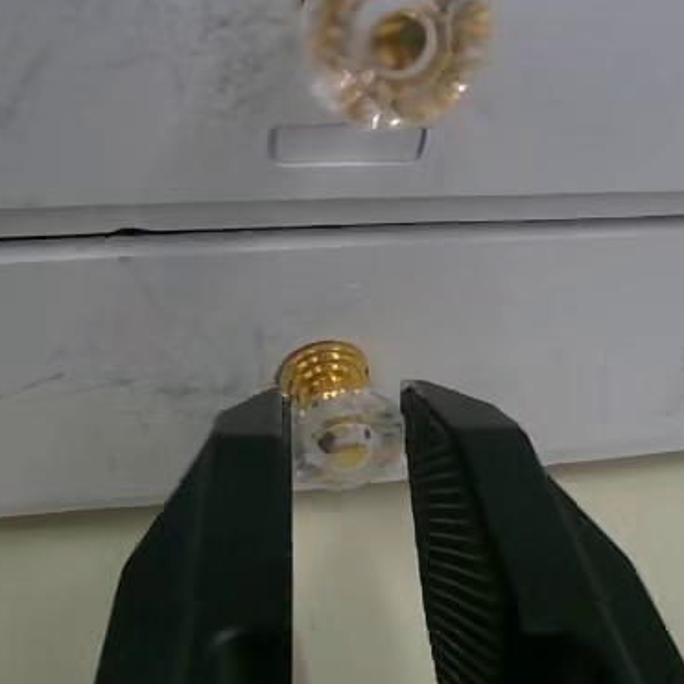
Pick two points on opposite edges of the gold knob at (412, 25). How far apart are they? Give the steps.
Physical size ≈ 1.9 cm
Endpoints: (303, 25), (489, 25)
Size in the image = 489 − 303 = 186 px
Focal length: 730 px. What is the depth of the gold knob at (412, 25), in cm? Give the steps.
Distance = focal length × physical size ÷ size in the image = 730 × 1.9 ÷ 186 = 7.5 cm
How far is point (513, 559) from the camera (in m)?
0.063
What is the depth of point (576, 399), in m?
0.123
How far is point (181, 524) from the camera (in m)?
0.068
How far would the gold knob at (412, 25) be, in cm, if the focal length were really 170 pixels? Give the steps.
Distance = focal length × physical size ÷ size in the image = 170 × 1.9 ÷ 186 = 1.7 cm
